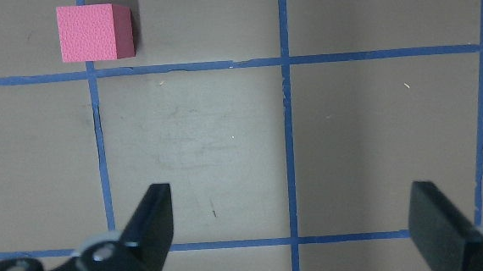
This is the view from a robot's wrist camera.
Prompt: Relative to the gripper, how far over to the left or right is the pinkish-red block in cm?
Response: Left 19.3 centimetres.

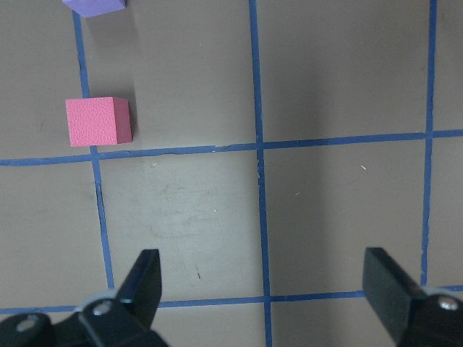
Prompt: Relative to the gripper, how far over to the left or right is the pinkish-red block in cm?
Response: Left 19.1 centimetres.

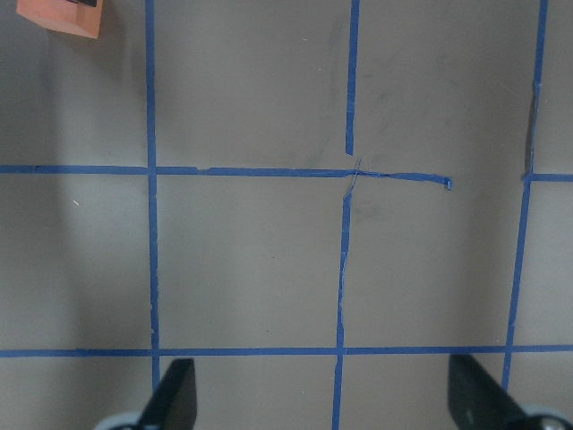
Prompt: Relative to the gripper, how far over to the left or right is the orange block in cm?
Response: Left 24.8 centimetres.

